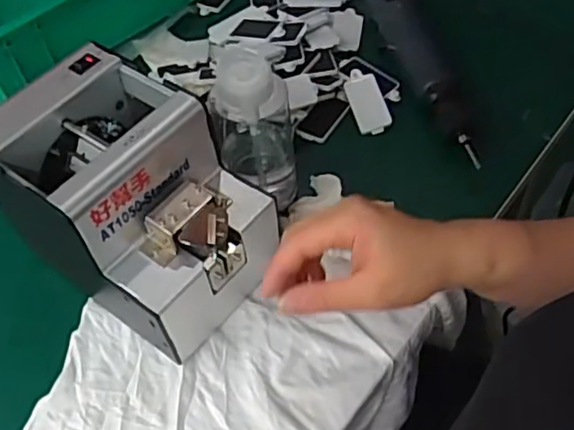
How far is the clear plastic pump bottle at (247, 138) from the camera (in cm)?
52.2
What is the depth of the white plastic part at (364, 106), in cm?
62.8
